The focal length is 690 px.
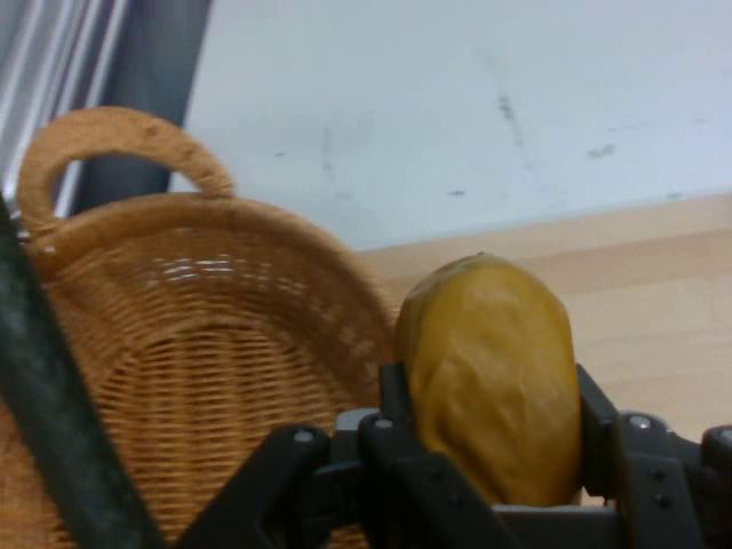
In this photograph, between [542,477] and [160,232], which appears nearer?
[542,477]

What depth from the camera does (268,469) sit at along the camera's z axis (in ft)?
0.396

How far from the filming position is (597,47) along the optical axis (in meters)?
0.428

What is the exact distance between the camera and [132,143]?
302 millimetres

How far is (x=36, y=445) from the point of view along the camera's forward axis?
0.307m

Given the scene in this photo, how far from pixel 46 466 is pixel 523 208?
275mm

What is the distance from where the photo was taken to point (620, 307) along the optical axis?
0.361 metres

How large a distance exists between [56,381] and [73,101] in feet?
1.128

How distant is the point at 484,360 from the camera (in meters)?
0.155

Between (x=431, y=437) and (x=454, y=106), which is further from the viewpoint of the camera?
(x=454, y=106)

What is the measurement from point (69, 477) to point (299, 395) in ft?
0.373

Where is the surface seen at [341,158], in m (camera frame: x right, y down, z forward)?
(-0.016, -0.072, 0.433)

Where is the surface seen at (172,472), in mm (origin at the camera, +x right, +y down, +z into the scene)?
(-100, 103, 358)

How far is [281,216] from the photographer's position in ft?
1.071

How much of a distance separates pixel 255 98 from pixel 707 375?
0.317 m

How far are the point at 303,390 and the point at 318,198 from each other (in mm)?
124

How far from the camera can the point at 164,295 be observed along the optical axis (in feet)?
1.257

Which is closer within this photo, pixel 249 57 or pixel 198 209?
pixel 198 209

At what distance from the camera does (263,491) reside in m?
0.114

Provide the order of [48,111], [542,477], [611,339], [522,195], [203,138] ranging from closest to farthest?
[542,477], [611,339], [522,195], [203,138], [48,111]

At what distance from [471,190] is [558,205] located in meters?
0.050

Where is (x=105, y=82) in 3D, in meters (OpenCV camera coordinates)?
(-0.230, -0.168, 0.615)

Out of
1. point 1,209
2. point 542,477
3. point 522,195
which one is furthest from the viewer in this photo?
point 522,195
